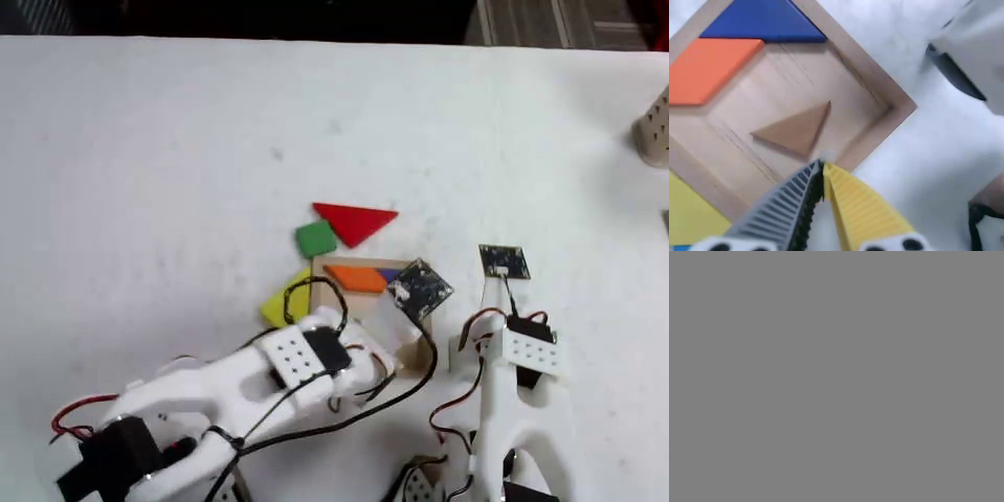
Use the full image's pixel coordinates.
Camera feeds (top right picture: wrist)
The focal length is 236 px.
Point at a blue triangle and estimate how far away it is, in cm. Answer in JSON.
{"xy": [763, 21], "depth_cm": 13.0}
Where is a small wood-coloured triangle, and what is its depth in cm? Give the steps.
Position in the image: (795, 131)
Endpoints: (790, 117), (806, 158)
Size in pixels = sqrt((806 - 790)**2 + (158 - 117)**2) = 44 px
Real size ~ 2.7 cm
Depth = focal length * real size / size in pixels = 236 * 2.7 / 44 = 14.5 cm
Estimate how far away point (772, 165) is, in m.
0.141
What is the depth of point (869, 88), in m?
0.141
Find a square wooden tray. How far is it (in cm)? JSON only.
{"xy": [878, 88], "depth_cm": 13.5}
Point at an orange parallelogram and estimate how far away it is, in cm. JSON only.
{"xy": [708, 69], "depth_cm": 13.0}
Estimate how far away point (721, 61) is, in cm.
13.0
